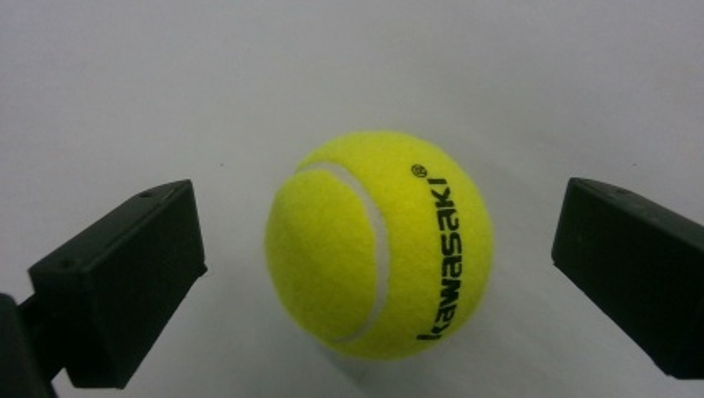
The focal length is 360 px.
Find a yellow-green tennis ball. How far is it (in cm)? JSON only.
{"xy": [379, 226], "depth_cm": 8.1}
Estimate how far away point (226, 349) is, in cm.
13.9
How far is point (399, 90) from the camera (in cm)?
15.6
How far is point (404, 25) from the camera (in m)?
0.162
